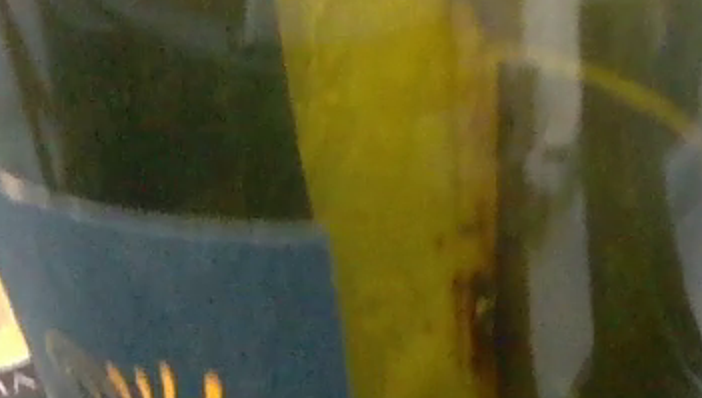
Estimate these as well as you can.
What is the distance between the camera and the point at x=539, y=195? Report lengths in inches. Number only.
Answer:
2.1
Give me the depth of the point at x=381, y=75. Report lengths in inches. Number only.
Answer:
1.9
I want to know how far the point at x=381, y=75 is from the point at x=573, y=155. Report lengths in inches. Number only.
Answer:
0.5
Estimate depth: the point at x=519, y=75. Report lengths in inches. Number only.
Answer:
2.0
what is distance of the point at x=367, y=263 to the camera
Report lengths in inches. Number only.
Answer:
2.1
